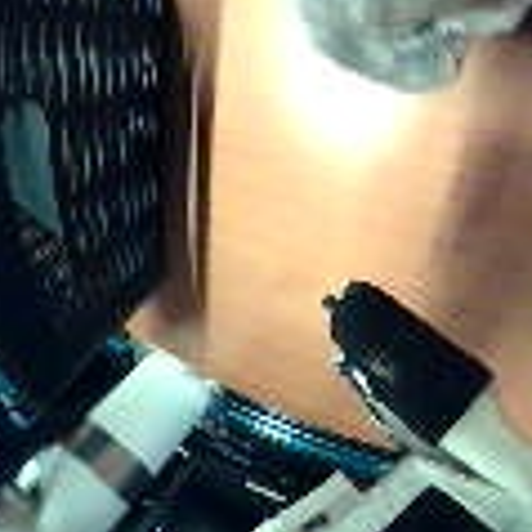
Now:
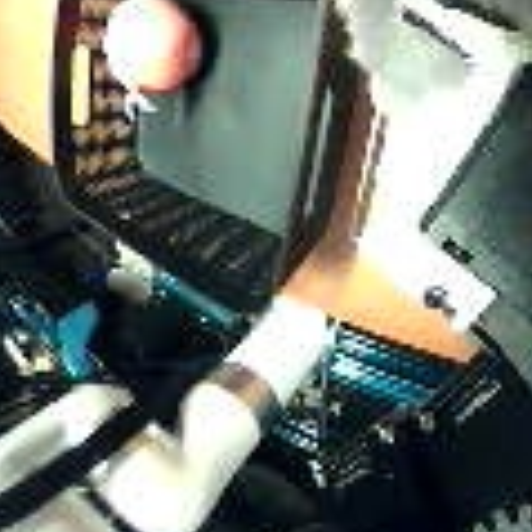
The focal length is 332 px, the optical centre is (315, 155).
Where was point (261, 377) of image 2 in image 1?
[122, 445]
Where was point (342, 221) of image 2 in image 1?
[179, 271]
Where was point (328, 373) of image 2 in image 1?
[226, 419]
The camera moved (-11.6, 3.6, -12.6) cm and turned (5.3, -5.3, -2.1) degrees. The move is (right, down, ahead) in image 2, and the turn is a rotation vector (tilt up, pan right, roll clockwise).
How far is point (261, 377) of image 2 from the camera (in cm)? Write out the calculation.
Match in image 1: (122, 445)
Lens distortion: too large to triangulate
Estimated depth ≈ 33.9 cm
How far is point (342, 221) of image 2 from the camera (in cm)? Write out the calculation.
Match in image 1: (179, 271)
Lens distortion: too large to triangulate
Estimated depth ≈ 36.6 cm
